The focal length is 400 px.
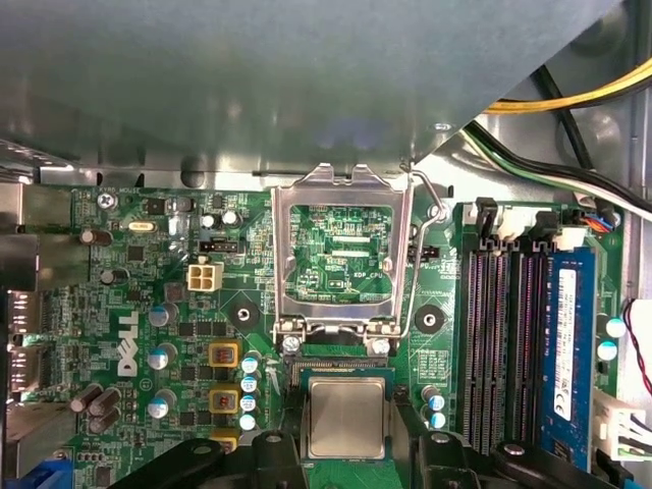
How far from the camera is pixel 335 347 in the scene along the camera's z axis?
0.163m

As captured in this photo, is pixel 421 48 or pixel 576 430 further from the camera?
pixel 576 430

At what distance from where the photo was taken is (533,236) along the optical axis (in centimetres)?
15.1

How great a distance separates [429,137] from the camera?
0.105 m

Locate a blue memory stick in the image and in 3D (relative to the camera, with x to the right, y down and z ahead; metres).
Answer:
(567,346), at (0.087, 0.035, 0.144)

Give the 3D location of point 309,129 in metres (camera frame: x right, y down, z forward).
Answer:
(-0.004, -0.030, 0.102)

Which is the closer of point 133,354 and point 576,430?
point 576,430

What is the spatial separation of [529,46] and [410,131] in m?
0.046

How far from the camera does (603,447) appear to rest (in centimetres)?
14.8

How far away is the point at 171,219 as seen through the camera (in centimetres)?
16.2

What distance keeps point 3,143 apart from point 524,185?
0.192 m

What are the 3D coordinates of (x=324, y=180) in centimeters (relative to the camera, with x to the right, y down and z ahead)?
(-0.1, -2.3, 13.6)

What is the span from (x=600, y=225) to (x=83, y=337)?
208 mm

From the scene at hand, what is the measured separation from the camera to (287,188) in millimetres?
140

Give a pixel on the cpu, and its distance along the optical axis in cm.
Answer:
[346, 415], 15.5 cm

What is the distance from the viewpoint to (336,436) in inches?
6.12

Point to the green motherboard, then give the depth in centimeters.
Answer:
[163,307], 15.5 centimeters

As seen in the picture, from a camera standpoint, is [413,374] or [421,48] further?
[413,374]

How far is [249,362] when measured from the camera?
0.156 metres

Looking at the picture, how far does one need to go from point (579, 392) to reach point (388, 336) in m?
0.068
